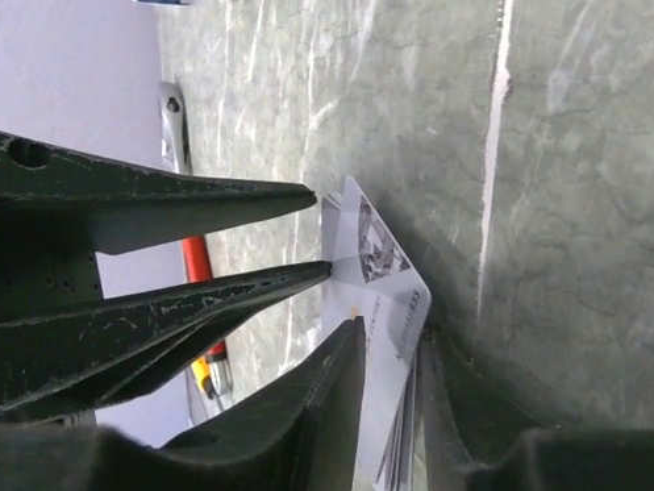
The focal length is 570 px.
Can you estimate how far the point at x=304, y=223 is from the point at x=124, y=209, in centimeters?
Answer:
8.5 cm
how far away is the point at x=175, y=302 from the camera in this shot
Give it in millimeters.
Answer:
161 mm
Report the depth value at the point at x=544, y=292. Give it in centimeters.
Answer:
10.8 cm
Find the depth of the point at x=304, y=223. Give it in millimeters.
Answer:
239 mm
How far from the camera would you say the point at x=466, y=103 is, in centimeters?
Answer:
12.5 cm
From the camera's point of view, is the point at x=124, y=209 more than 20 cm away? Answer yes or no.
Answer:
No
